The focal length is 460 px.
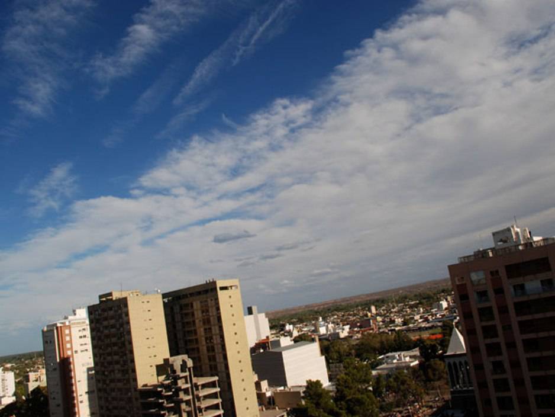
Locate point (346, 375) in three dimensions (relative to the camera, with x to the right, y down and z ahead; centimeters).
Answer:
(1115, 2695, 7419)

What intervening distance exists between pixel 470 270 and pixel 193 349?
1968 inches

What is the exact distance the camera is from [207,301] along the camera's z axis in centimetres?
7481

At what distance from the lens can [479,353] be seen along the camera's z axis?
41219mm

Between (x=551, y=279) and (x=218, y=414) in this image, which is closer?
(x=551, y=279)

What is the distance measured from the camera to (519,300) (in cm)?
3956

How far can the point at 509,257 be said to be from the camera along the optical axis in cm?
4041

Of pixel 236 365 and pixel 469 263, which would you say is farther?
pixel 236 365

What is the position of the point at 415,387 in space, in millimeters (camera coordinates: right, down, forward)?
(23871, 31059, 79562)

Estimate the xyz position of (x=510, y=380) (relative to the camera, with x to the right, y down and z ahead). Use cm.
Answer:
(2012, 1482, 3953)

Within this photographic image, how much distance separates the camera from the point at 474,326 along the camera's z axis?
41.7 m

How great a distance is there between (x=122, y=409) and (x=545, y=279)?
212 feet

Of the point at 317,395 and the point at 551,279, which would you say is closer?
the point at 551,279

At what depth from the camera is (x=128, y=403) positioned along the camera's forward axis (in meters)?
73.2

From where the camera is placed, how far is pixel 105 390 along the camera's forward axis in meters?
77.4

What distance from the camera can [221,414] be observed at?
64.6 m

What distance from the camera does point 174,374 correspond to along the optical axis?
61.5m

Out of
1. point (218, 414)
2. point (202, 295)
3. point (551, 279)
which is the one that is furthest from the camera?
point (202, 295)

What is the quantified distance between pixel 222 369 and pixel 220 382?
206 cm

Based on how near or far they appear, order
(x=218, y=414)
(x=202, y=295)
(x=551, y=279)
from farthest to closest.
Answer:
(x=202, y=295) → (x=218, y=414) → (x=551, y=279)

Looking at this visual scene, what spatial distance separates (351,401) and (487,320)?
97.8 feet

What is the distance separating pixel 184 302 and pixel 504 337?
2101 inches

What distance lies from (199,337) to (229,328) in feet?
21.4
